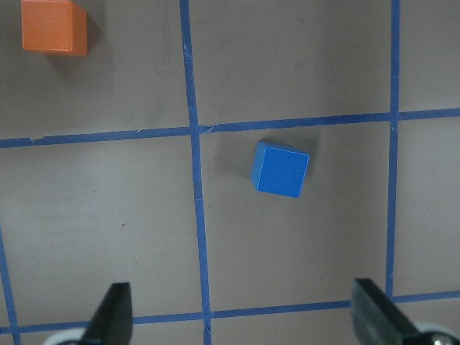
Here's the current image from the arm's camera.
gripper lateral delta to the blue block: right: 6.0 cm
forward gap from fingertips along the gripper's pointing direction to the blue block: 22.8 cm
in-hand camera vertical offset from the gripper's centerline to the blue block: up: 2.5 cm
